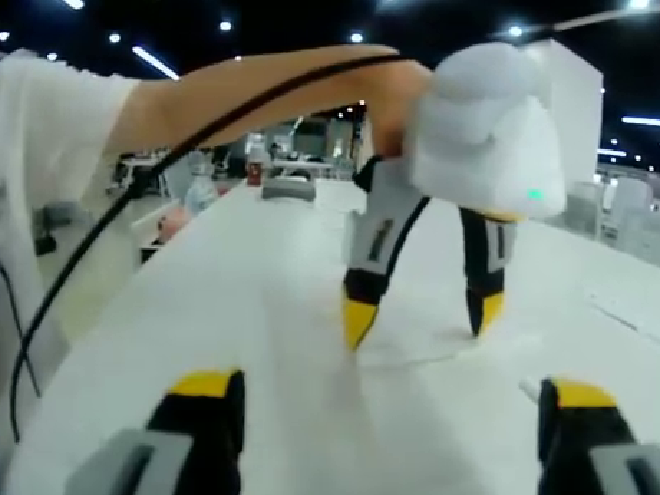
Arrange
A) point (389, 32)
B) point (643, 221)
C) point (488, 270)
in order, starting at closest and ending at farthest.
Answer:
point (488, 270) < point (643, 221) < point (389, 32)

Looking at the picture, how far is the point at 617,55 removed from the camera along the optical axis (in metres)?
1.58

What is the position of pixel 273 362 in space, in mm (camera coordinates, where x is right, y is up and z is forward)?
(-41, -78, 195)

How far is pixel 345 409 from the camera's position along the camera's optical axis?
157 mm

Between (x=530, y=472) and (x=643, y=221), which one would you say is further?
(x=643, y=221)

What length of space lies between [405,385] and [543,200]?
0.14m

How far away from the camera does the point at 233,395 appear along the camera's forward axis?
0.09 meters

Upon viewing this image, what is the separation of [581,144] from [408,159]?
3.19m

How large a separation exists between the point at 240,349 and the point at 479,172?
19.0cm

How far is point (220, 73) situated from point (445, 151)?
0.19m

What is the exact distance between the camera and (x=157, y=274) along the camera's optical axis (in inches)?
12.05

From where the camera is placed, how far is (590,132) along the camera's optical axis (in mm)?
2026

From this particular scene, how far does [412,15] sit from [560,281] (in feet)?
11.19

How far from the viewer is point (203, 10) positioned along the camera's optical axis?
252.1 cm

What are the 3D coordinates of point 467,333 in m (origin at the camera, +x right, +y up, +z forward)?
(0.117, -0.077, 0.237)

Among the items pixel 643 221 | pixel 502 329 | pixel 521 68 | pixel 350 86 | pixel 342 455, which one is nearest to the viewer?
pixel 521 68

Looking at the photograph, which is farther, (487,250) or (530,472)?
(487,250)

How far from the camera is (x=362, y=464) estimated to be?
119 millimetres

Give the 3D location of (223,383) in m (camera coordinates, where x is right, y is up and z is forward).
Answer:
(-0.040, -0.047, 0.095)

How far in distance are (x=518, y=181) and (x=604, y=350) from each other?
9.52 inches

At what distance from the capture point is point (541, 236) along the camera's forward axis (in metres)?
0.71

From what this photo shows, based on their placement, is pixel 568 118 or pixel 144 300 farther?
pixel 568 118

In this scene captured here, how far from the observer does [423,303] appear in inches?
11.63
